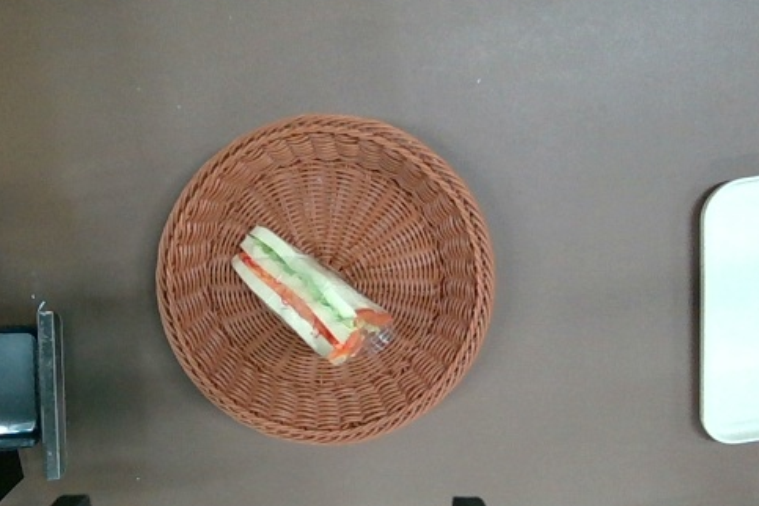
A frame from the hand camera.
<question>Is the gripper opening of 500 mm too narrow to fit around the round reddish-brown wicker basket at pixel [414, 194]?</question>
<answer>no</answer>
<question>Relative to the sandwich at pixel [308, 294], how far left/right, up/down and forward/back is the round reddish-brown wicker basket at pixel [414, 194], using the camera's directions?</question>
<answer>93 mm to the right, 91 mm up, 51 mm forward</answer>
